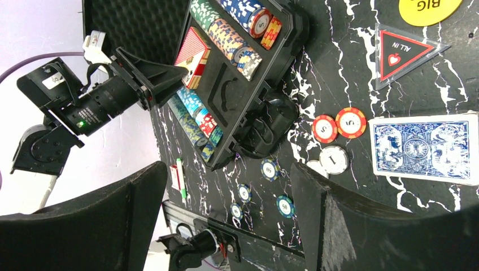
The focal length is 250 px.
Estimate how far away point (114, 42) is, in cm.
53.4
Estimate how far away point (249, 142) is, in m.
0.464
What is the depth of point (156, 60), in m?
0.541
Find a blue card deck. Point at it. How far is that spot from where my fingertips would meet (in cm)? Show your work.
Where the fingertips would meet: pixel (226, 167), depth ≈ 14.9 cm
Blue card deck: pixel (425, 147), depth ≈ 24.2 cm
Forward = object depth − fingertip depth = 24.2 − 14.9 = 9.3 cm
Right of the fingertips ≈ 19.2 cm
Down from the fingertips ≈ -0.9 cm
Distance = √(forward² + right² + down²) = √(9.3² + 19.2² + (-0.9)²) = 21.4 cm
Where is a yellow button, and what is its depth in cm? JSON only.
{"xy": [423, 12], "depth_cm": 23.2}
